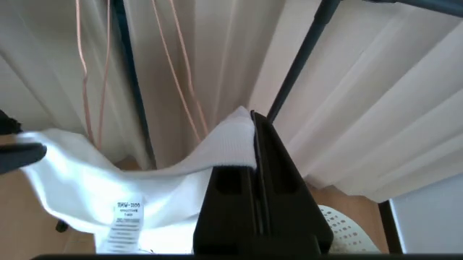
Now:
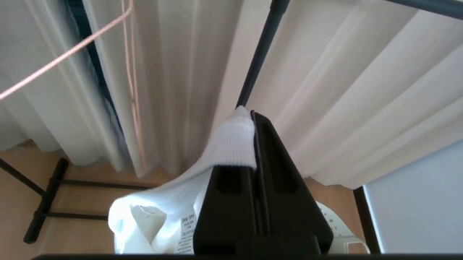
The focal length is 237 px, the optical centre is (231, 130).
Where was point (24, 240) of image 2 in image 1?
[56, 228]
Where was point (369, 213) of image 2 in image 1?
[395, 228]
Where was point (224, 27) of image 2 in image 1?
[258, 33]
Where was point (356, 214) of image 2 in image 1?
[380, 229]
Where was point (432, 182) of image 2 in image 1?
out of view
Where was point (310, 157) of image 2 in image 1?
[334, 166]
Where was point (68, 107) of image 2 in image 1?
[102, 106]
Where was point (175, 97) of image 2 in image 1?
[204, 100]
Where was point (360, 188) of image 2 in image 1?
[386, 202]
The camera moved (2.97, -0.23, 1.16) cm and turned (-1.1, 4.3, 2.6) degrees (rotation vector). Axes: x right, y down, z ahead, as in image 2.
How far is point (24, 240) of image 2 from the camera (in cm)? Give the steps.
Same point in image 1: (56, 228)
Lens distortion: small
With the camera's turn undone = (56, 228) rotated by (1.1, -4.3, -2.6) degrees = (33, 237)
Disparity in x = 33 − 24 = 9 px, too small to triangulate
Depth ≈ 101.9 cm
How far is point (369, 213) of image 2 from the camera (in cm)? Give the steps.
Same point in image 1: (395, 228)
Lens distortion: small
With the camera's turn undone = (395, 228) rotated by (1.1, -4.3, -2.6) degrees = (373, 212)
Disparity in x = 373 − 369 = 4 px, too small to triangulate
Depth ≈ 135.9 cm
